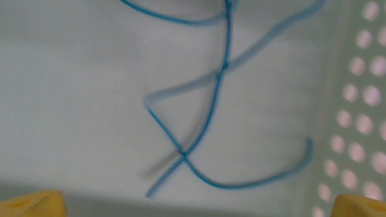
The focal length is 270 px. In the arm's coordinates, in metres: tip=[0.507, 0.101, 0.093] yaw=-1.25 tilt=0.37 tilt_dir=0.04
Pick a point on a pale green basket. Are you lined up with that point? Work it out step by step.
Pale green basket: pixel (385, 78)
Where the gripper would land: (185, 153)
Error right in the picture ≈ 0.091 m
Error up in the picture ≈ 0.046 m
Picture right, in the arm's axes = (cos(yaw), sin(yaw)) = (cos(-1.25), sin(-1.25)) = (0.315, -0.949)
Picture up, in the arm's axes = (-sin(yaw), cos(yaw)) = (0.949, 0.315)
Move = error right × picture right + error up × picture up = 0.091 × (0.315, -0.949) + 0.046 × (0.949, 0.315) = (0.072, -0.072) m
Target = tip + move = (0.507, 0.101) + (0.072, -0.072) = (0.579, 0.029) m
Length of the move = √(0.072² + (-0.072)²) = 0.102 m
Lined up (within 0.02 m)? 0.102 ≥ 0.02, so no
